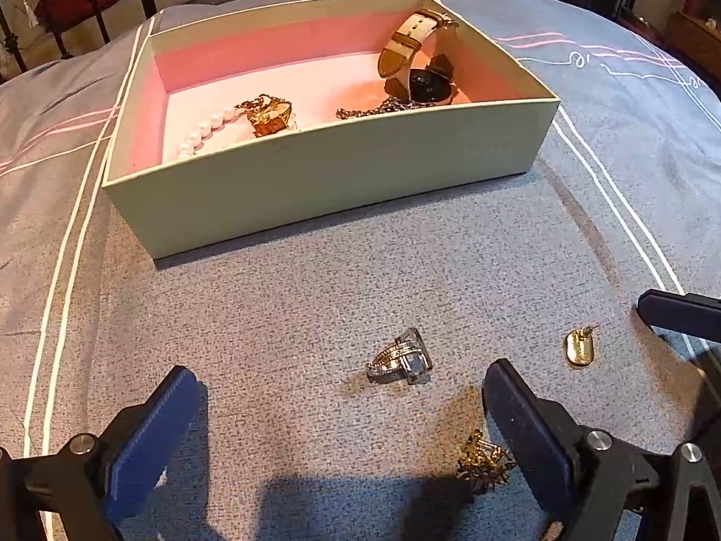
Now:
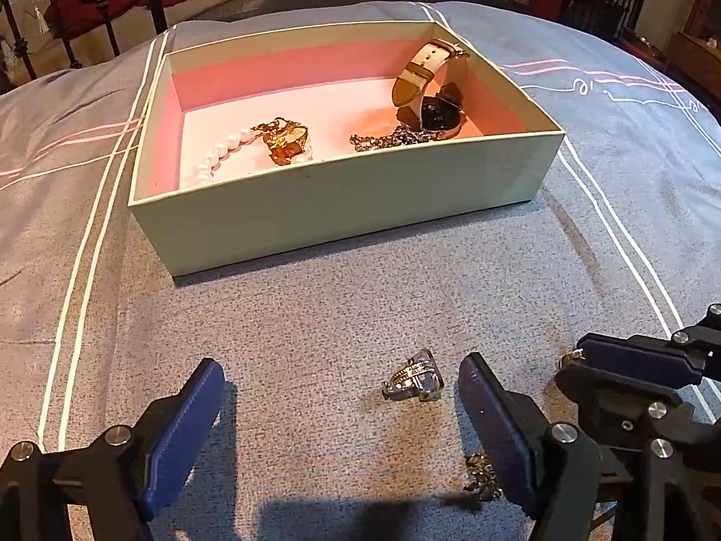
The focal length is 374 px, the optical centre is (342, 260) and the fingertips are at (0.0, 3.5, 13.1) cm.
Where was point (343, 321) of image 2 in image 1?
[326, 300]
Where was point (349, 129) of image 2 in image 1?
[335, 104]
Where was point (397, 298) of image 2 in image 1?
[384, 274]
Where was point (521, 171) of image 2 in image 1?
[515, 141]
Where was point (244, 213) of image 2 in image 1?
[222, 189]
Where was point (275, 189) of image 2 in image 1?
[255, 163]
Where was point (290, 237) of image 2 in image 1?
[273, 214]
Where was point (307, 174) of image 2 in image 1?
[286, 145]
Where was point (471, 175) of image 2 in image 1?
[462, 145]
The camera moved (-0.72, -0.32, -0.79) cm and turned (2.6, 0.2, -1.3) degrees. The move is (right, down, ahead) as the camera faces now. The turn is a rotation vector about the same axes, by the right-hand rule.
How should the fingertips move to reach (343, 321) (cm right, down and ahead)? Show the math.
Match in image 1: (326, 300)
Lens distortion: small
Without the rotation = (326, 300) rotated by (-2.6, -0.2, 1.3) degrees = (323, 317)
Parallax in x = 323 - 343 = -20 px
Pixels from centre = 323 - 342 = -19 px
Depth = (focal length * move right - pixels from centre * move ahead) / parallax = (374 * (-0.72) - (-19) * (-0.79)) / (-20) = (-269.28 - 15.01) / (-20) = -284.29 / (-20) = 14.2 cm
Right of the camera = (x - centre x) * depth / focal length = (343 - 342) * 14.2 / 374 = 0.0 cm
Down from the camera = (y - centre y) * depth / focal length = (321 - 260) * 14.2 / 374 = 2.3 cm
From the fingertips = (right, down, depth) - fingertips = (0.0, 2.3, 14.2) - (0.0, 3.5, 13.1) = (0.0, -1.2, 1.1) cm
Would closing now pinch that exact spot? maybe
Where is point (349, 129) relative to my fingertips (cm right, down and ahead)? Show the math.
Match in image 1: (335, 104)
Lens distortion: too large to triangulate
Estimated depth ≈ 22.5 cm
Right of the camera ≈ 0.4 cm
Down from the camera ≈ -8.2 cm
From the fingertips = (right, down, depth) - fingertips = (0.4, -8.2, 22.5) - (0.0, 3.5, 13.1) = (0.4, -11.7, 9.4) cm
Would closing now pinch that exact spot? no
